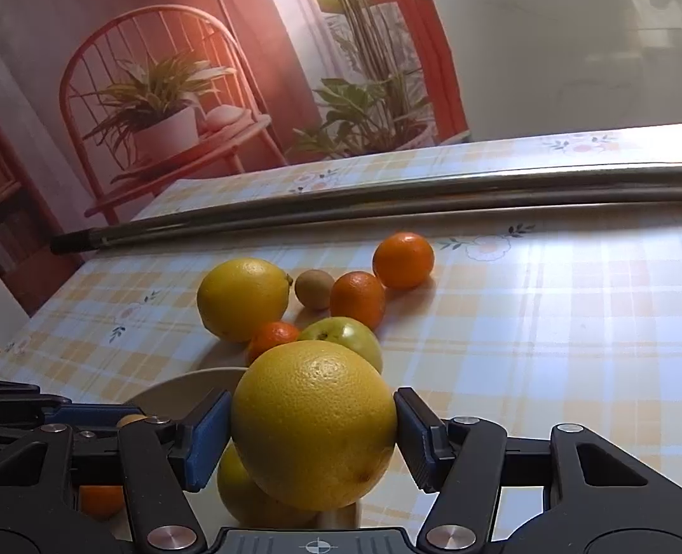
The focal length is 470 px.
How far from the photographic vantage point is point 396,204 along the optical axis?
0.374 metres

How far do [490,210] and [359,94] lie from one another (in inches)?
32.13

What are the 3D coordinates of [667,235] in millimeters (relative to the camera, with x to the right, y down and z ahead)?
(213, -28, 256)

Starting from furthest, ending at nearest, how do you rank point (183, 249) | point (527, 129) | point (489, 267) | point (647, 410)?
point (527, 129), point (183, 249), point (489, 267), point (647, 410)

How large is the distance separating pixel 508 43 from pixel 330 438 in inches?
53.47

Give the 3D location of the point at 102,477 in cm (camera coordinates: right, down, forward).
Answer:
(-4.8, 4.1, 8.1)

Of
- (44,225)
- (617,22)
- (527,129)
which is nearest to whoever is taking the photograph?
(44,225)

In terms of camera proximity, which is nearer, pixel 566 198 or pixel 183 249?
pixel 566 198

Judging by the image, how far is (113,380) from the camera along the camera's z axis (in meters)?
0.338

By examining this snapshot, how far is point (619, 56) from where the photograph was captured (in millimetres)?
1071

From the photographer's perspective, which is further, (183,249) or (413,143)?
(413,143)

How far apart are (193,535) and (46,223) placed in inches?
42.34

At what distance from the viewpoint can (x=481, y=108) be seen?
51.38 inches

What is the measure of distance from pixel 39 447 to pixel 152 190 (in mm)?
1004

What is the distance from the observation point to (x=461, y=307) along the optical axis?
27.9 centimetres

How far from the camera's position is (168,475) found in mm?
72

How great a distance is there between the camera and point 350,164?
518mm

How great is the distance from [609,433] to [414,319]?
0.138 m

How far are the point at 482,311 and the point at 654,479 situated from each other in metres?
0.210

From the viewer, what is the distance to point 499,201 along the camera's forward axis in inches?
13.12

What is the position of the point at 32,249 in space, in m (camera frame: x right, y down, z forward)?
(-0.700, -0.065, 0.919)

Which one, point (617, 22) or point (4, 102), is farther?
point (617, 22)

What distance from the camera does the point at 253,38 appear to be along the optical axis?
3.026 feet
